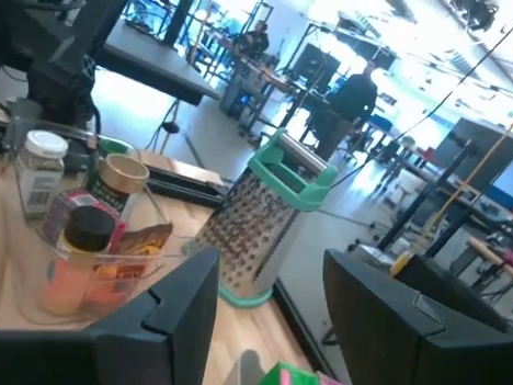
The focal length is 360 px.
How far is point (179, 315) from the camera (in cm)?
6.5
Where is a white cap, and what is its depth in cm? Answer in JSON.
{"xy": [46, 144], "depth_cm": 42.0}
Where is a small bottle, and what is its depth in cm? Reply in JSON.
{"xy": [86, 237], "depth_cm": 32.8}
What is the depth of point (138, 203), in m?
0.504
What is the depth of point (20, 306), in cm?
35.7
